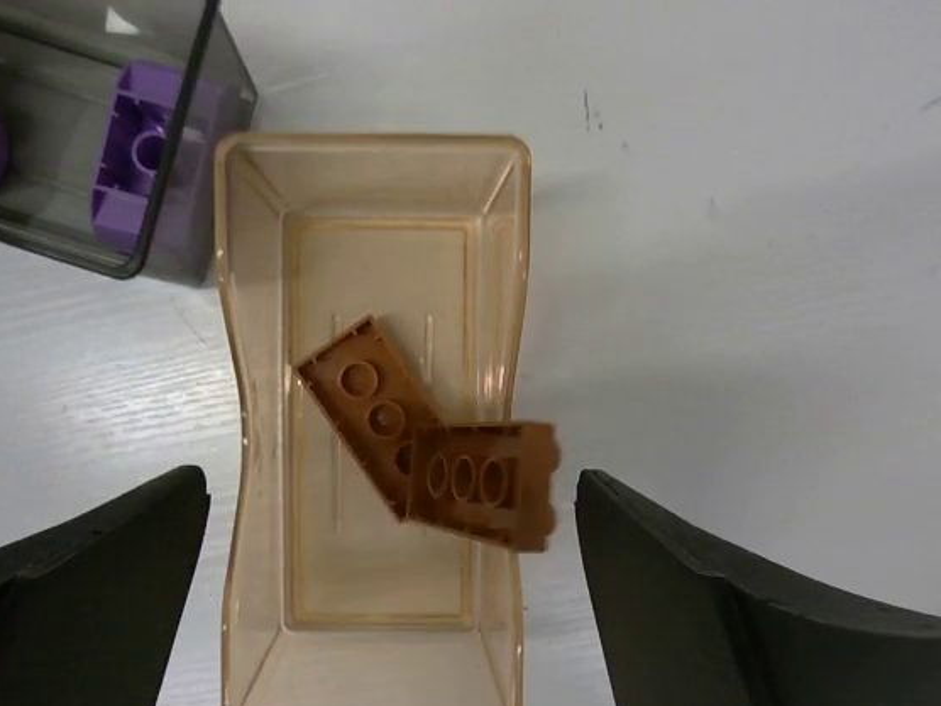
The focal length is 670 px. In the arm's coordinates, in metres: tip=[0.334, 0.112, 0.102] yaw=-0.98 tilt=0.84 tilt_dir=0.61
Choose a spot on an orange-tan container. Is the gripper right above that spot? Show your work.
Orange-tan container: pixel (374, 625)
Where the gripper would land: (402, 454)
Offset right in the image: about -0.010 m
Offset up in the image: about -0.064 m
Image right, in the arm's axes = (cos(yaw), sin(yaw)) = (cos(-0.98), sin(-0.98)) = (0.557, -0.830)
Image up, in the arm's axes = (-sin(yaw), cos(yaw)) = (0.830, 0.557)
Move = offset right * image right + offset up * image up = -0.010 * (0.557, -0.830) + (-0.064) * (0.830, 0.557) = (-0.059, -0.027) m
Target = tip + move = (0.334, 0.112) + (-0.059, -0.027) = (0.275, 0.085) m
Length of the move = sqrt((-0.059)^2 + (-0.027)^2) = 0.065 m
Lined up (within 0.02 m)? 0.065 >= 0.02, so no
